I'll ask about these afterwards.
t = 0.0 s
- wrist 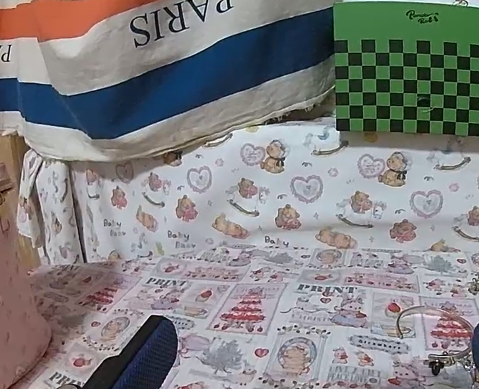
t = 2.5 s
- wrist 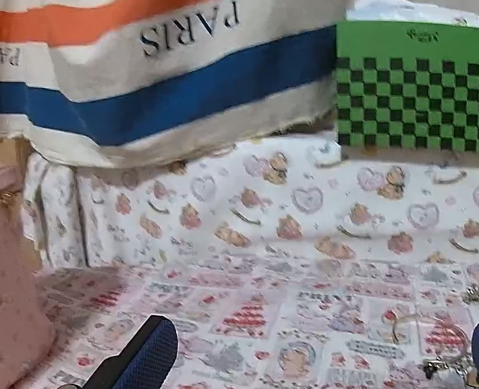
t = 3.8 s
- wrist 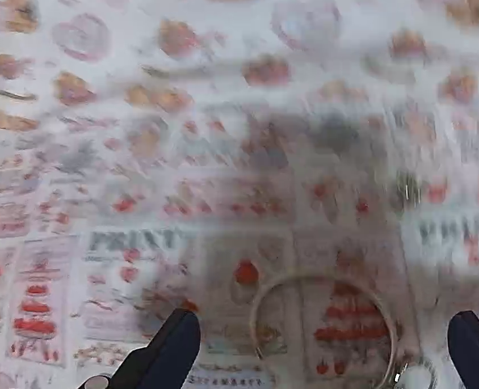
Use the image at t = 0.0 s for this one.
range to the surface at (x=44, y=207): 0.539 metres.
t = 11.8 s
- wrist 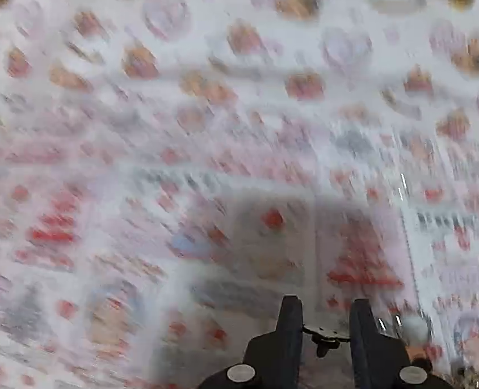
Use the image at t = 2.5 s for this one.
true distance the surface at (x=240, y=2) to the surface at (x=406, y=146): 0.248 metres.
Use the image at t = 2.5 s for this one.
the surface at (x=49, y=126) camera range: 0.507 metres.
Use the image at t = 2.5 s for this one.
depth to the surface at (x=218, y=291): 0.354 metres.
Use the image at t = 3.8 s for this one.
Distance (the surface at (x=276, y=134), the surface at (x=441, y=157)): 0.101 metres.
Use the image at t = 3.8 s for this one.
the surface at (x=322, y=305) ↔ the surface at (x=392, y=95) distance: 0.150 metres.
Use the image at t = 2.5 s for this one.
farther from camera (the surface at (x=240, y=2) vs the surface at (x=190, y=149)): The surface at (x=190, y=149).
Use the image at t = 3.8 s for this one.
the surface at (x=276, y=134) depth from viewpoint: 0.207 metres.
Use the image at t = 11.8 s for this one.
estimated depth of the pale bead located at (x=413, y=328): 0.141 metres.
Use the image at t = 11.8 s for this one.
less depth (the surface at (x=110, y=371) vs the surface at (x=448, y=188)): The surface at (x=110, y=371).
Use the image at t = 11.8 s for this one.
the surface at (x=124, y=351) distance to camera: 0.134 metres.
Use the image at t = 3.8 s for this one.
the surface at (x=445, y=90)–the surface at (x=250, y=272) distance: 0.181 metres.
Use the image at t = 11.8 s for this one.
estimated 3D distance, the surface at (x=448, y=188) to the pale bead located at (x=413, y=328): 0.120 metres.
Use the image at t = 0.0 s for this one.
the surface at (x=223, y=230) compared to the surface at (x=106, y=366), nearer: The surface at (x=106, y=366).
